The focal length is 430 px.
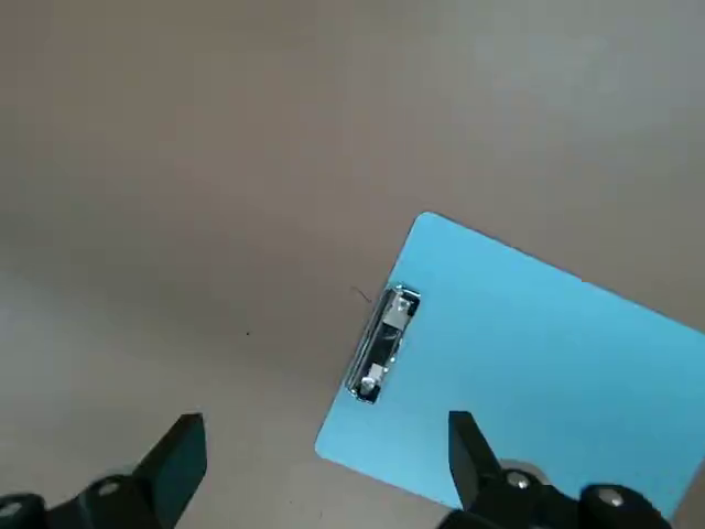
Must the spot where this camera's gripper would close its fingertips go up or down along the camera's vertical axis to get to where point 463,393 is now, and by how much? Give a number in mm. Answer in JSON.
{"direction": "down", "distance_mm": 50}

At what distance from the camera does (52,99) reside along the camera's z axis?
0.314m

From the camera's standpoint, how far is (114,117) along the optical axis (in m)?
0.316

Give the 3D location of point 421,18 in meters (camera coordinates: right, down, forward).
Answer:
(0.049, -0.180, 0.307)

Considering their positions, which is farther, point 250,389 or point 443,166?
point 250,389

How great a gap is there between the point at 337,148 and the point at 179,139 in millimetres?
119

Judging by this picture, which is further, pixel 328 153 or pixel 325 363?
pixel 325 363

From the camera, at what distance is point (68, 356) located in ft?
1.125

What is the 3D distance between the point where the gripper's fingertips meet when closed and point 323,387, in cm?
19.8

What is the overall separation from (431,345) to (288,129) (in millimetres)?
201

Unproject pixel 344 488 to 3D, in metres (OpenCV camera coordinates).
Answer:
(-0.008, 0.189, 0.360)

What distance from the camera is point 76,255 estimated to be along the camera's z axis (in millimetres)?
331

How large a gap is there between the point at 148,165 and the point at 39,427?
23.7 centimetres

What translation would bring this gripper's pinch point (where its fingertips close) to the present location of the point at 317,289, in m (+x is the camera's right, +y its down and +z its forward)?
(-0.020, -0.037, 0.181)

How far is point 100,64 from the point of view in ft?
1.020

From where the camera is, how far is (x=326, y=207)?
327 mm

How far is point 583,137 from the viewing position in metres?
0.319

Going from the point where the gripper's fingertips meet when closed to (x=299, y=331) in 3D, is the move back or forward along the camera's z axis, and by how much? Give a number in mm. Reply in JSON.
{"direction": "forward", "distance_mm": 186}

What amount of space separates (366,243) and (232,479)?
23.0 cm

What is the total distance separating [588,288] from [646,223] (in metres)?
0.065

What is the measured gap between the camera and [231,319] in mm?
340

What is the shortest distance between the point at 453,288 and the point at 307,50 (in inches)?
8.25

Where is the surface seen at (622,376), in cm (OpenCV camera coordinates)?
(22.0, 9.0, 34.6)

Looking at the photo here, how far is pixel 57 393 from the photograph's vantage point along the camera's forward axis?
1.140 feet

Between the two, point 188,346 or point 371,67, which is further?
point 188,346
